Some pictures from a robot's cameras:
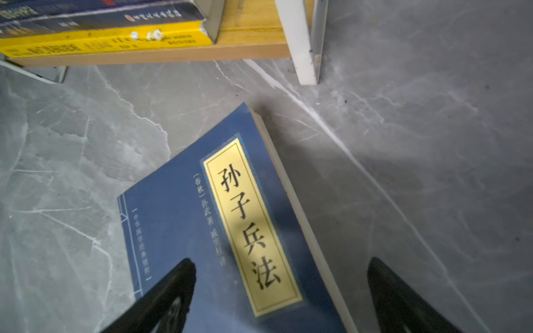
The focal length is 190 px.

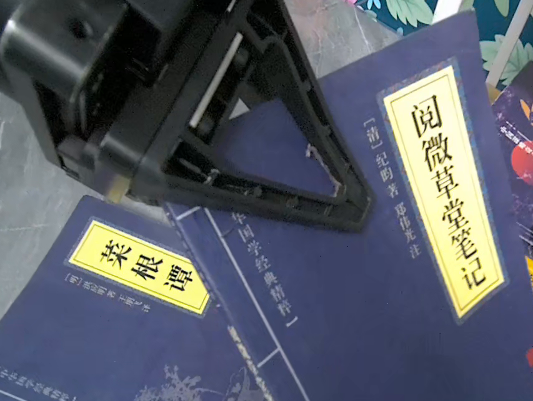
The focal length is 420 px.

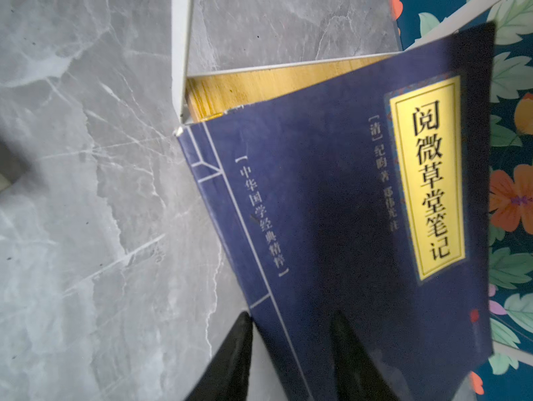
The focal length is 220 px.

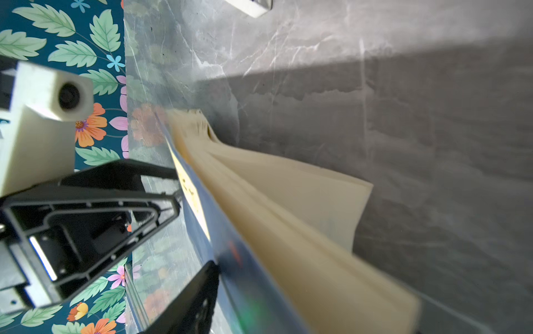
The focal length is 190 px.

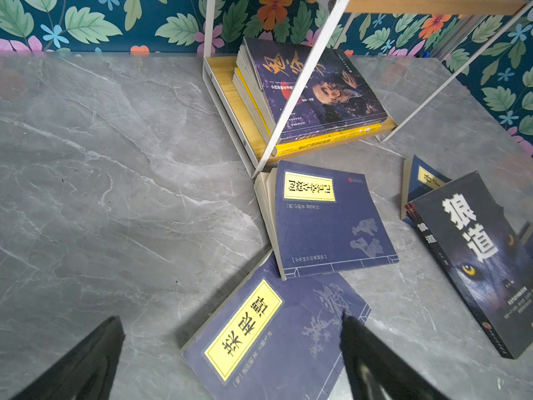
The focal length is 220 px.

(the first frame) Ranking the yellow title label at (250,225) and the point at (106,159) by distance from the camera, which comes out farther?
point at (106,159)
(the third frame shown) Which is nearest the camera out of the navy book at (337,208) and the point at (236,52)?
navy book at (337,208)
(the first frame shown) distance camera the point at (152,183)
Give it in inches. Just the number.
5.5
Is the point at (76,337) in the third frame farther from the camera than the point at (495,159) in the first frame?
Yes
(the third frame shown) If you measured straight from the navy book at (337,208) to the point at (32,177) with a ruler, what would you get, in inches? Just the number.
5.9
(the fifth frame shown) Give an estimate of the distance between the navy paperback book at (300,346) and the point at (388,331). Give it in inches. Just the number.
4.8
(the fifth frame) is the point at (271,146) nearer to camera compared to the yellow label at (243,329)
No
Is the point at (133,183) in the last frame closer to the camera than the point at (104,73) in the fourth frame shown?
Yes
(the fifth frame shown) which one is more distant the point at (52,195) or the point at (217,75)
point at (217,75)
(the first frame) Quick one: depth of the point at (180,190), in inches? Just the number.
5.1
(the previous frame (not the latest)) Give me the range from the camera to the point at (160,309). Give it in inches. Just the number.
12.5
